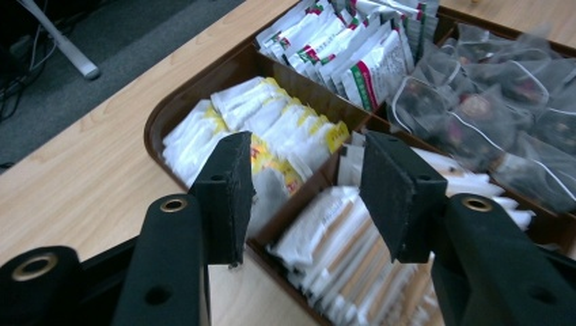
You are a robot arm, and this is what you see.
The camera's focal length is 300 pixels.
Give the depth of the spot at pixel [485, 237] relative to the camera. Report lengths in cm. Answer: around 6.1 centimetres
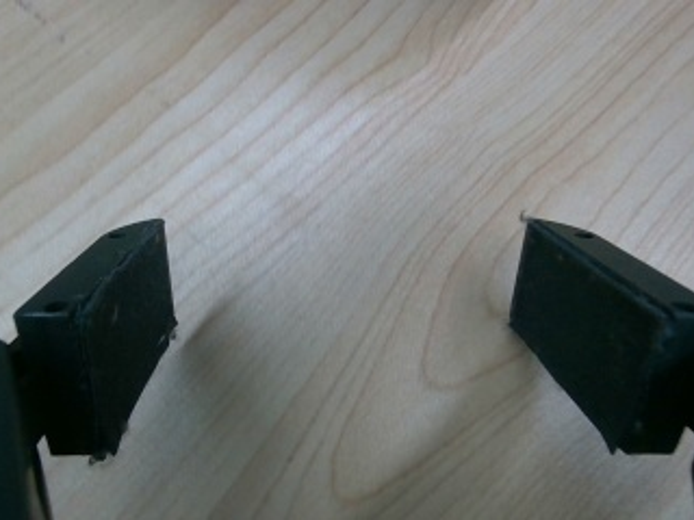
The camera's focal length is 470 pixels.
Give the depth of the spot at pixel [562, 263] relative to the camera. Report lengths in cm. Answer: around 8.3 centimetres
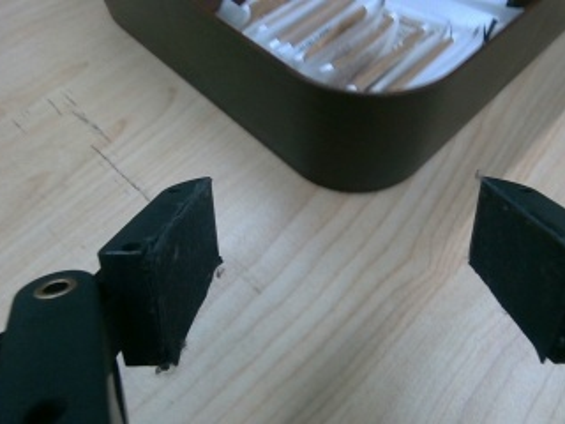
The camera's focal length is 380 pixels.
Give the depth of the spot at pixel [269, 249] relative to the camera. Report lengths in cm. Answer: around 17.2 centimetres
